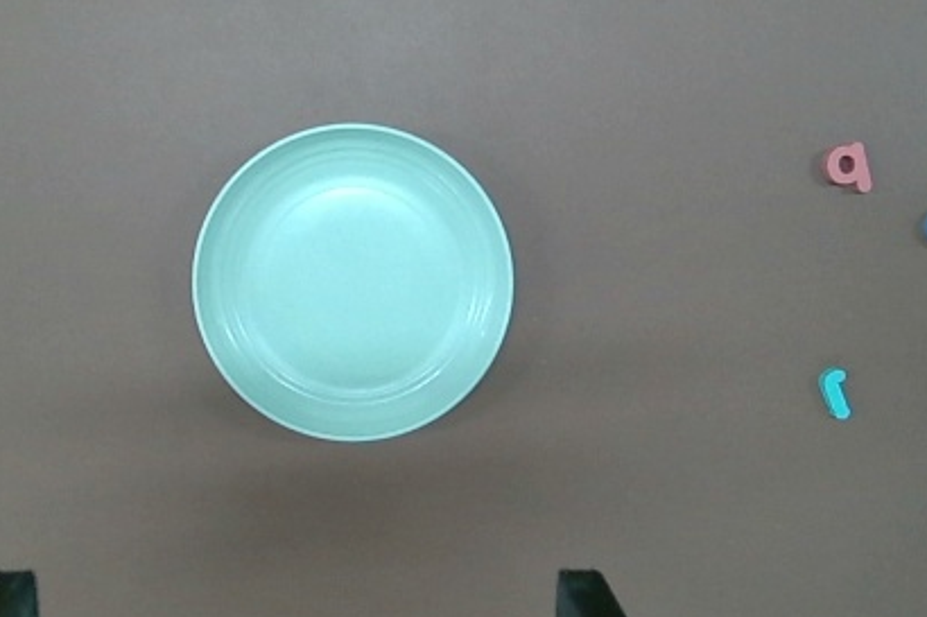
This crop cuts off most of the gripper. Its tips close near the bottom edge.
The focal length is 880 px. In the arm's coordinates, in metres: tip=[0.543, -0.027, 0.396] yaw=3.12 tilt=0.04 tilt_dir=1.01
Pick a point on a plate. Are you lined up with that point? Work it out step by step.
Plate: at (351, 265)
Spot straight below the gripper: (352, 280)
Offset right in the picture ~ 0.000 m
Offset up in the picture ~ 0.009 m
Picture right, in the arm's axes = (cos(yaw), sin(yaw)) = (cos(3.12), sin(3.12)) = (-1.000, 0.022)
Picture up, in the arm's axes = (-sin(yaw), cos(yaw)) = (-0.022, -1.000)
Move = offset right * picture right + offset up * picture up = 0.000 * (-1.000, 0.022) + 0.009 * (-0.022, -1.000) = (0.000, -0.009) m
Target = tip + move = (0.543, -0.027) + (0.000, -0.009) = (0.543, -0.036) m
Length of the move = sqrt(0.000**2 + (-0.009)**2) = 0.009 m
Lined up (within 0.02 m)? 0.009 < 0.02, so yes
